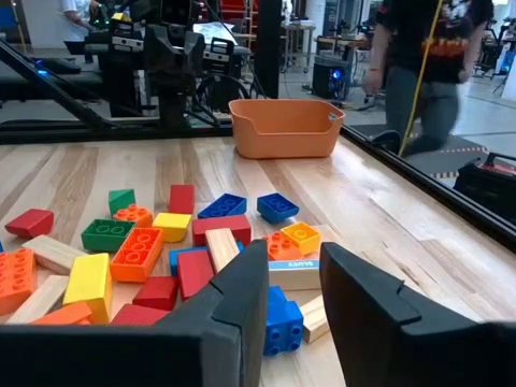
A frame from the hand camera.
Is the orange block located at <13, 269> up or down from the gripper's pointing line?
Go down.
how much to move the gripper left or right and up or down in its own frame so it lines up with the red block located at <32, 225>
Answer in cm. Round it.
Go 26 cm left and 10 cm down.
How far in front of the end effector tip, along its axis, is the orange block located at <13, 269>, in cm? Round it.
17 cm in the pointing direction.
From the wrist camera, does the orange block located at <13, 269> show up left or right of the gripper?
Left, no doubt.
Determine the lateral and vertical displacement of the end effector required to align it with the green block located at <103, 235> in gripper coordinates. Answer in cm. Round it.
It's 18 cm left and 11 cm down.
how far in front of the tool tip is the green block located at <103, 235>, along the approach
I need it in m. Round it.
0.22 m from the fingertips.
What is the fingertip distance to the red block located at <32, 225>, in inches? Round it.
15 in from the fingertips.
